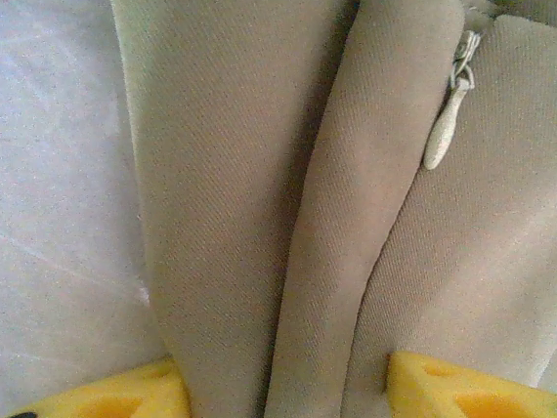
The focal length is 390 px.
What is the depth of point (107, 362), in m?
0.079
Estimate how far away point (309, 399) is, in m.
0.080
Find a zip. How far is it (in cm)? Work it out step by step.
Pixel: (460, 79)
Endpoints: (433, 168), (476, 33)
Span in pixels = √((476 − 433)² + (168 − 33)²) = 142 px
Real span ≈ 2.6 cm
Distance = focal length × real span ÷ span in pixels = 390 × 2.6 ÷ 142 = 7.1 cm
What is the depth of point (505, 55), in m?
0.074
